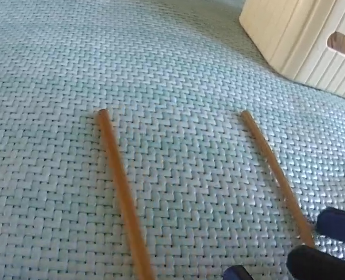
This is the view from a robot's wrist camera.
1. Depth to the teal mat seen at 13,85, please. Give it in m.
0.167 metres
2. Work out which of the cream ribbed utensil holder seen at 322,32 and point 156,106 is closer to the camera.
point 156,106
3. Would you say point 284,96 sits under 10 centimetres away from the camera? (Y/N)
N
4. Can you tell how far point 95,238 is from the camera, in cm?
11.7 centimetres
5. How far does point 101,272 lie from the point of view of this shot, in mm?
108 millimetres
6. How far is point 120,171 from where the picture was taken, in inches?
5.7 inches
